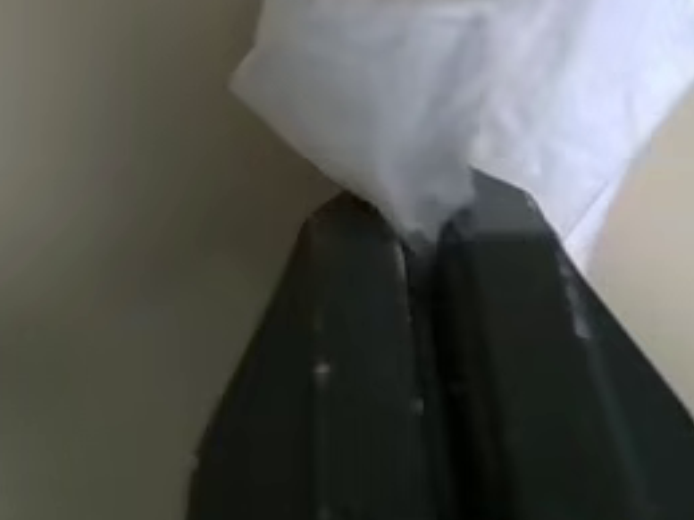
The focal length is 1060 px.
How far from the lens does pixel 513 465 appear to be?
0.064 m

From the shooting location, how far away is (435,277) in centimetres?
7.8

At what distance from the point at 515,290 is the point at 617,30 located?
37 mm

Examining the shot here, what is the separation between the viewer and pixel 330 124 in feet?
0.278

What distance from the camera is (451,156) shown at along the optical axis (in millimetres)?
85

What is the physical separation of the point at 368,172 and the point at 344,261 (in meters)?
0.010

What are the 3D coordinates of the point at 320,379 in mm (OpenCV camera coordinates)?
(-2, 7, 67)

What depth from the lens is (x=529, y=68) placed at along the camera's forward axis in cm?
9.3

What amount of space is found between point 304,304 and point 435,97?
23 millimetres

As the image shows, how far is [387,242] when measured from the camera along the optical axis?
7.6 cm

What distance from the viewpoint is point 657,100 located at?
10.2 centimetres

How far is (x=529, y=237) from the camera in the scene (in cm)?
7.5

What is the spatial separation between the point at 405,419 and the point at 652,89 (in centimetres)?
5.1

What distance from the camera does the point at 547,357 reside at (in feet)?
0.223

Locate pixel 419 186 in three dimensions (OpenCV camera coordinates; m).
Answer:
(0.006, -0.006, 0.083)

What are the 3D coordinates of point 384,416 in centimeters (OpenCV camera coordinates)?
(0.2, 0.9, 6.5)
